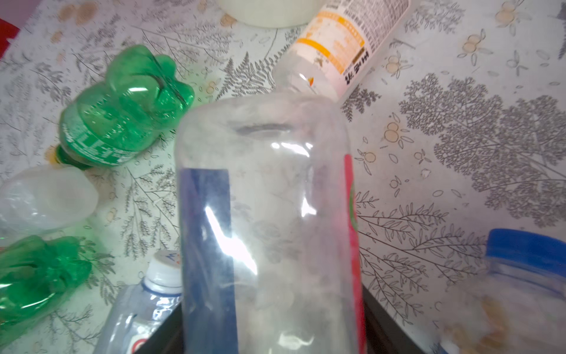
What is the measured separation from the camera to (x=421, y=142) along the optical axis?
0.159 metres

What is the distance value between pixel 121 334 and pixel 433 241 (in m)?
0.217

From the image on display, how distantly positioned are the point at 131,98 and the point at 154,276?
0.120m

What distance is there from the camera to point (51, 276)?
165 mm

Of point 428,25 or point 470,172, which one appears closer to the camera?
point 470,172

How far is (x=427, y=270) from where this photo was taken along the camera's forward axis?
0.141 m

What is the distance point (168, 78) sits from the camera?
16.6cm

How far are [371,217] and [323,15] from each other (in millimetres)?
141

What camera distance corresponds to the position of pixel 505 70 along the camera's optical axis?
157mm

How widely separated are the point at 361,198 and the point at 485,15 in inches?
7.15

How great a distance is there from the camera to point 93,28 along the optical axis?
27.6 centimetres

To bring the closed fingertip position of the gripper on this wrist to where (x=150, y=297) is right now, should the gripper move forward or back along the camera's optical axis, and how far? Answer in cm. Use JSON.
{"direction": "forward", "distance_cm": 4.1}

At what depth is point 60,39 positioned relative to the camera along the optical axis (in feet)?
0.941

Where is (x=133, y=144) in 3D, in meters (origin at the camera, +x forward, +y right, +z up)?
(0.177, -0.131, 0.024)

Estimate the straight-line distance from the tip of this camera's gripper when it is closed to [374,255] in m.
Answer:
0.092

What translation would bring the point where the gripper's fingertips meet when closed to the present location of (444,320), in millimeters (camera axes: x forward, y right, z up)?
(39, 113, -43)

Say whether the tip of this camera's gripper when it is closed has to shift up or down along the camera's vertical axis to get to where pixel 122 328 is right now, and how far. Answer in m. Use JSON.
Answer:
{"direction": "down", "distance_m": 0.041}

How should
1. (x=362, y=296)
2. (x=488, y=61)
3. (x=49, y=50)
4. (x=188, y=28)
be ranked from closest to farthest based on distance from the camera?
(x=362, y=296) < (x=488, y=61) < (x=188, y=28) < (x=49, y=50)

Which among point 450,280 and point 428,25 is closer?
point 450,280

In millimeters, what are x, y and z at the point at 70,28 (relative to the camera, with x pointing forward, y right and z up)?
(287, -304, 195)

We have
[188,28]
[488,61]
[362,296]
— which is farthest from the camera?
[188,28]

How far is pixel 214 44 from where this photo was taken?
22.4 cm

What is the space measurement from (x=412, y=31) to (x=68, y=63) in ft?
1.383

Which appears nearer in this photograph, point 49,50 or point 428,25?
point 428,25

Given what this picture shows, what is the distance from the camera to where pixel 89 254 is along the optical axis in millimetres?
202

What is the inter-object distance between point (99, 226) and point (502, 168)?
36.1 centimetres

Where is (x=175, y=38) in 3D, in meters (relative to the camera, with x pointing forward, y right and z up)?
(0.239, -0.126, 0.152)
